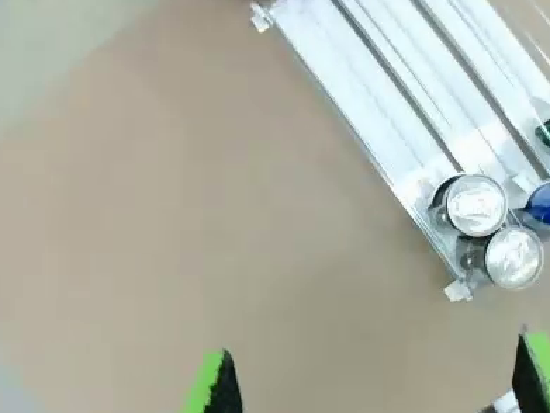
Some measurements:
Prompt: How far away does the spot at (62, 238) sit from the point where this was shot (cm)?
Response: 57.2cm

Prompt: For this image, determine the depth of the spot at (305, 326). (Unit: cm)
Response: 53.1cm

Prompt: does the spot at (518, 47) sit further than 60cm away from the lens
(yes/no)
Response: No

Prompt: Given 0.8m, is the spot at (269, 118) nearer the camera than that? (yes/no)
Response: Yes

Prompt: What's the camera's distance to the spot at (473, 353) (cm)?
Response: 50.5cm

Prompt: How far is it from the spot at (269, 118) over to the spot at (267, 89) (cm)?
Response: 3.3cm

